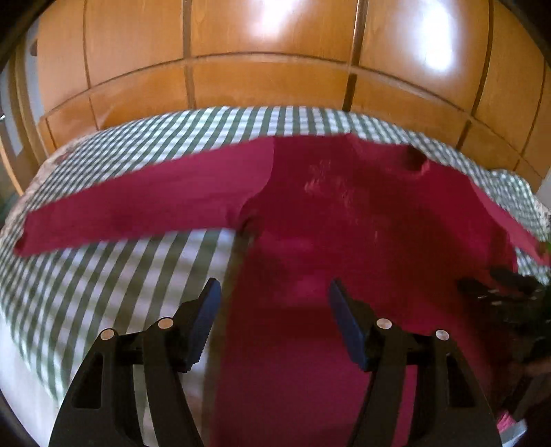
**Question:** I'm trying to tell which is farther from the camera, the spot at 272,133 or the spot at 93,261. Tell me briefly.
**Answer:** The spot at 272,133.

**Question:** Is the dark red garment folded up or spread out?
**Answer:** Spread out

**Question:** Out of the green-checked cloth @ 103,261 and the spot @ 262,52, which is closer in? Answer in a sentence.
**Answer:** The green-checked cloth is closer.

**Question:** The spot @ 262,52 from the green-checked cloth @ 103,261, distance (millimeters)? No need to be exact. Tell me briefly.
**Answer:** roughly 489 mm

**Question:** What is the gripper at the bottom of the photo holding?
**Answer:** It doesn't appear to be holding anything.

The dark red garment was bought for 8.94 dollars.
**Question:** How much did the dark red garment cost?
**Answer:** The dark red garment cost 8.94 dollars.

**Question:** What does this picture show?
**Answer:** A dark red long-sleeved garment lies on a green-and-white checked cover in front of brown wooden panels, with black gripper fingers in the foreground.

